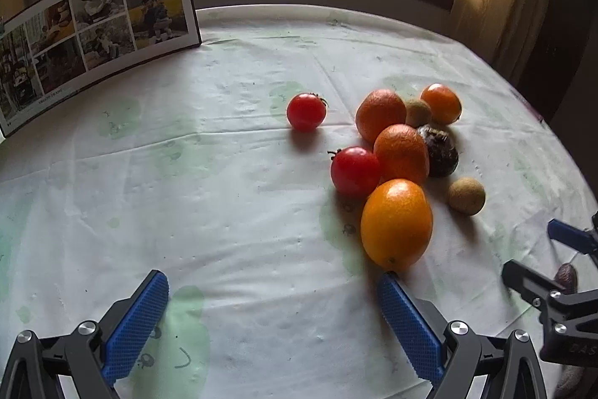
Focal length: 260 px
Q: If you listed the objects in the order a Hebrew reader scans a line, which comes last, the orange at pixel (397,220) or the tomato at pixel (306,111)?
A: the tomato
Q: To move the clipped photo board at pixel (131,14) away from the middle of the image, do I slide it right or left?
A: left
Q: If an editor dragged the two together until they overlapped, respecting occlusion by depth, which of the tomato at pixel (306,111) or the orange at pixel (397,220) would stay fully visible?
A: the orange
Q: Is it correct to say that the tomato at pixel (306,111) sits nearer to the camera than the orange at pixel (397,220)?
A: no
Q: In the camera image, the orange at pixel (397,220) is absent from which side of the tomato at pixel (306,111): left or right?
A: left
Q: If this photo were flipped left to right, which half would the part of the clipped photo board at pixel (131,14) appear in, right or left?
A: right
